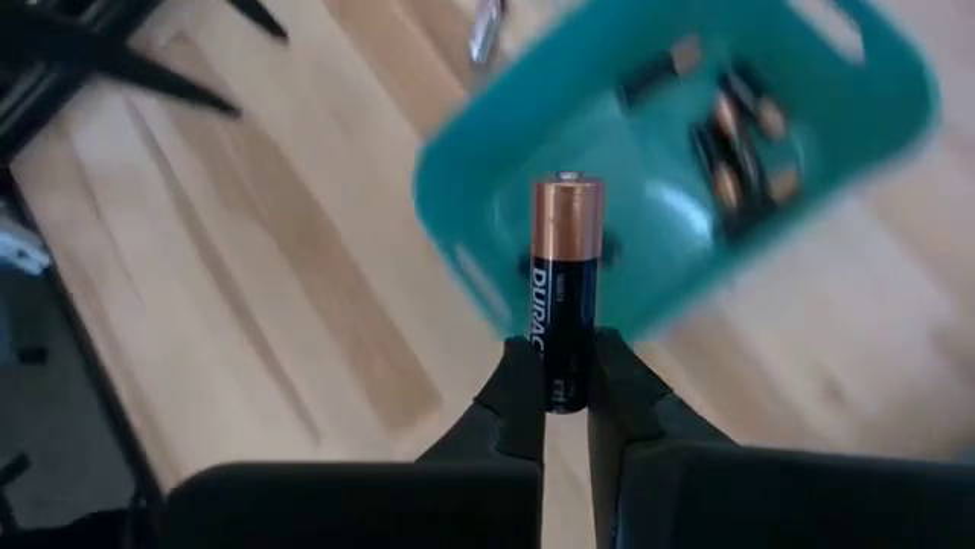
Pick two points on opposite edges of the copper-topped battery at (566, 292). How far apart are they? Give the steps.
Actual size: about 1.3 cm
Edge pixels: (531, 292), (597, 293)
Size in pixels = sqrt((597 - 531)^2 + (293 - 292)^2) = 66 px
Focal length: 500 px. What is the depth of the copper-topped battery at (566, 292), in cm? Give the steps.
Distance from the camera = focal length * actual size / size in pixels = 500 * 1.3 / 66 = 9.8 cm
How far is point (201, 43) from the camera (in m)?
0.393
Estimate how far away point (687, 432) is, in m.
0.067
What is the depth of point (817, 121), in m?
0.255
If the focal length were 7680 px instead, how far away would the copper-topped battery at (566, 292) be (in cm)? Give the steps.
Distance from the camera = focal length * actual size / size in pixels = 7680 * 1.3 / 66 = 151.3 cm
